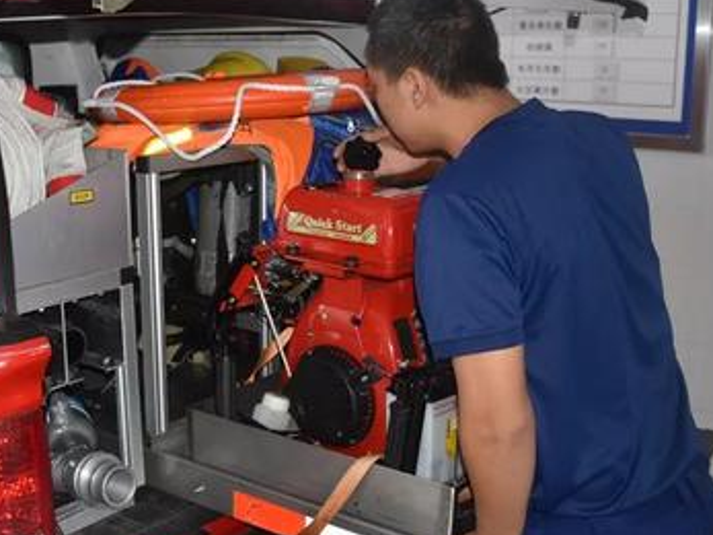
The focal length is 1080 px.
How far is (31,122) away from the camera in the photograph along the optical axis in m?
2.12

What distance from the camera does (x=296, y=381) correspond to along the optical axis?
2410mm

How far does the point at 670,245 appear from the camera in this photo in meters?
4.76

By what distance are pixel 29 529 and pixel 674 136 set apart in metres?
3.59

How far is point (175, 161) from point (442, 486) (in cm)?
89

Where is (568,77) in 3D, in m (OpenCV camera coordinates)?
(0.94, -0.85, 4.93)

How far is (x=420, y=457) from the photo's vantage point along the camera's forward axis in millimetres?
2255

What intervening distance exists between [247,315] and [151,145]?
25.8 inches

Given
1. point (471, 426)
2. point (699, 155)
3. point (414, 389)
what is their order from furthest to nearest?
point (699, 155), point (414, 389), point (471, 426)

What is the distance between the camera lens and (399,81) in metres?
2.00

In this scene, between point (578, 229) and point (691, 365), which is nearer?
point (578, 229)

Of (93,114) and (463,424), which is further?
(93,114)

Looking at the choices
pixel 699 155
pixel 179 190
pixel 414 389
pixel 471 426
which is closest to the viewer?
pixel 471 426

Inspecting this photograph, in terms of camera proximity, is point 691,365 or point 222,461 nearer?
point 222,461

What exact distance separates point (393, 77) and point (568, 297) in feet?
1.67

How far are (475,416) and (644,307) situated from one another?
17.8 inches

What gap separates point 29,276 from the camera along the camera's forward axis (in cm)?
204

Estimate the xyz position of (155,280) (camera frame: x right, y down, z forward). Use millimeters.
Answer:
(-447, 30, 2361)

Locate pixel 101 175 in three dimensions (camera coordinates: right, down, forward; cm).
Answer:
(-52, -19, 217)

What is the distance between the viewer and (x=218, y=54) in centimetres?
320

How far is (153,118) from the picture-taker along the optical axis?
232cm

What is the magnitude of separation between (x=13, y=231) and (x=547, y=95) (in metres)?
3.46

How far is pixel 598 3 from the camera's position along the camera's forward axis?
2.97m
